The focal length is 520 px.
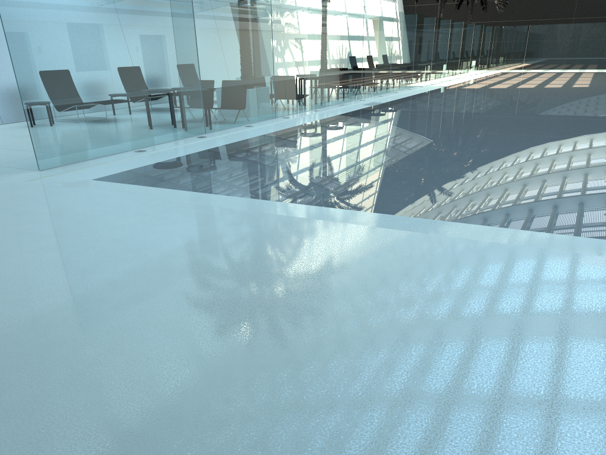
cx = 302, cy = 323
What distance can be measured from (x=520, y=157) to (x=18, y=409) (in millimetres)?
7731

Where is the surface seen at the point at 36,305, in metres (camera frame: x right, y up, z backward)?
(-1.76, 0.12, -3.41)

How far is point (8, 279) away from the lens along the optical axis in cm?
381

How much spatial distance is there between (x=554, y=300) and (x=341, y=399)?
1.77 m

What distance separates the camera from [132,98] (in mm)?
8643

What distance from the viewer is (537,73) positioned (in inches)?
1257

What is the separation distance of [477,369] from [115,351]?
1945 mm

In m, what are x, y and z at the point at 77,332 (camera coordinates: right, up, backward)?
(-1.34, -0.05, -3.06)

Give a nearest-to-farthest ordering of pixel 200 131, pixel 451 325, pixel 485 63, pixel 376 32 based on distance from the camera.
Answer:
pixel 451 325
pixel 200 131
pixel 376 32
pixel 485 63

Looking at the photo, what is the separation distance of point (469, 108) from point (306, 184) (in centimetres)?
986

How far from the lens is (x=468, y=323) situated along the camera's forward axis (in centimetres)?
307

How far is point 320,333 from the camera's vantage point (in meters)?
2.99

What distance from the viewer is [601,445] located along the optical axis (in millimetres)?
2110

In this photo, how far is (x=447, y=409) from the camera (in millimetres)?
2340

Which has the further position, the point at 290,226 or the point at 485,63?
the point at 485,63

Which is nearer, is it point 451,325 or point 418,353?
point 418,353

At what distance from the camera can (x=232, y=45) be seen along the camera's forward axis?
10.7 meters

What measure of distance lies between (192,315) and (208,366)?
63 centimetres

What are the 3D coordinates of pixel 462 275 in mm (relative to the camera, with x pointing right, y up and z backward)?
(1149, 349, -3717)

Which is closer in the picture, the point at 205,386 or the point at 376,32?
the point at 205,386

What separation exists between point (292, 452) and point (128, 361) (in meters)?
1.15

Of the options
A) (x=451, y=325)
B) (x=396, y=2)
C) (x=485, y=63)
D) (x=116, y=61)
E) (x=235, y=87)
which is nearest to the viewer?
(x=451, y=325)

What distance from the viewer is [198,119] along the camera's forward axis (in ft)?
33.5
